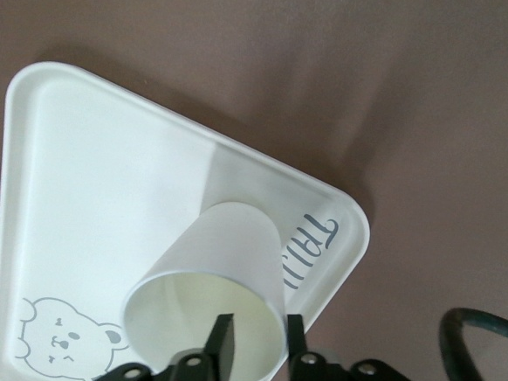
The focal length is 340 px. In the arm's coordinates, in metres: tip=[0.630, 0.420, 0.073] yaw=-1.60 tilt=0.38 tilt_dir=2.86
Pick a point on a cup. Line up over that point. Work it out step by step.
Cup: pixel (222, 266)
Spot straight below the gripper: (274, 246)
Offset right in the picture ≈ -0.012 m
Offset up in the picture ≈ 0.045 m (as if seen from straight overhead; perspective puts the point's pixel below the landing spot)
Picture right, in the arm's axes = (cos(yaw), sin(yaw)) = (cos(-1.60), sin(-1.60)) = (-0.029, -1.000)
Picture up, in the arm's axes = (-sin(yaw), cos(yaw)) = (1.000, -0.029)
Move = offset right × picture right + offset up × picture up = -0.012 × (-0.029, -1.000) + 0.045 × (1.000, -0.029) = (0.045, 0.011) m
Goal = tip + move = (0.630, 0.420) + (0.045, 0.011) = (0.675, 0.431) m
Length of the move = √(0.045² + 0.011²) = 0.046 m
Lined up before moving (within 0.02 m)? 0.046 ≥ 0.02, so no
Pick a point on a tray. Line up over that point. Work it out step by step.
Tray: pixel (109, 173)
Spot straight below the gripper: (274, 246)
Offset right in the picture ≈ -0.104 m
Offset up in the picture ≈ 0.052 m
Picture right, in the arm's axes = (cos(yaw), sin(yaw)) = (cos(-1.60), sin(-1.60)) = (-0.029, -1.000)
Picture up, in the arm's axes = (-sin(yaw), cos(yaw)) = (1.000, -0.029)
Move = offset right × picture right + offset up × picture up = -0.104 × (-0.029, -1.000) + 0.052 × (1.000, -0.029) = (0.055, 0.102) m
Goal = tip + move = (0.630, 0.420) + (0.055, 0.102) = (0.685, 0.522) m
Length of the move = √(0.055² + 0.102²) = 0.116 m
Lined up before moving (within 0.02 m)? 0.116 ≥ 0.02, so no
